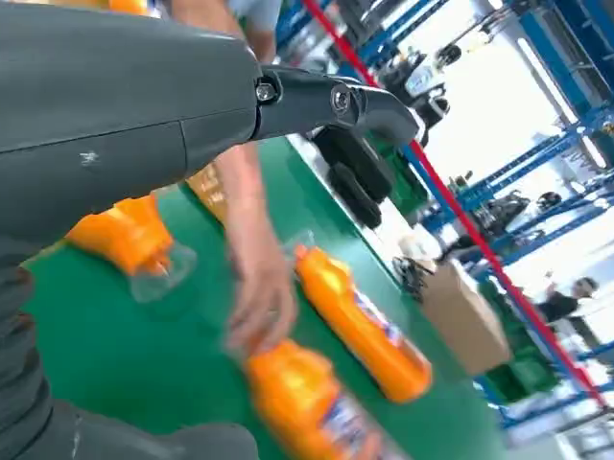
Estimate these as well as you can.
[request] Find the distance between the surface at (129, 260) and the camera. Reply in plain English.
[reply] Roughly 34.9 centimetres from the viewpoint.
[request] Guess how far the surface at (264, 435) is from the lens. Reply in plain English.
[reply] 39.0 centimetres, roughly.
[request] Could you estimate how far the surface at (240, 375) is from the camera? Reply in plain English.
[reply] I'd say 41.5 centimetres.
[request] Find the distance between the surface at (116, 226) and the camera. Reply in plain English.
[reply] 34.4 centimetres, roughly.
